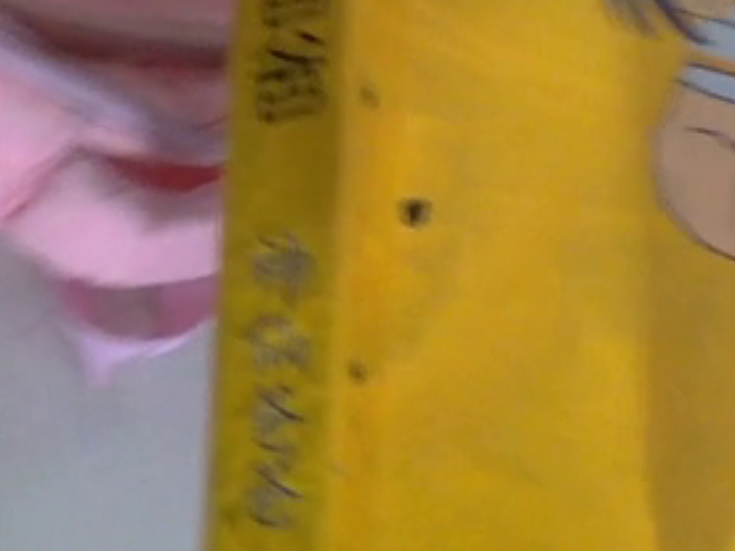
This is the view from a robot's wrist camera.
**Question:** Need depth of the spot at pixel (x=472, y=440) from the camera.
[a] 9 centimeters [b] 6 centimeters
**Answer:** [a] 9 centimeters

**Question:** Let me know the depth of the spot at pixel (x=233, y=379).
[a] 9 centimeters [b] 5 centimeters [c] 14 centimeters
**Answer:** [a] 9 centimeters

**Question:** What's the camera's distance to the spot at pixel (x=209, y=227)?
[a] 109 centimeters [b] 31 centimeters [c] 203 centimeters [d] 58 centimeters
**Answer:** [b] 31 centimeters

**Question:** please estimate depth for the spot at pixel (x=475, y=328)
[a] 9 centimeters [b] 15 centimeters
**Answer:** [a] 9 centimeters

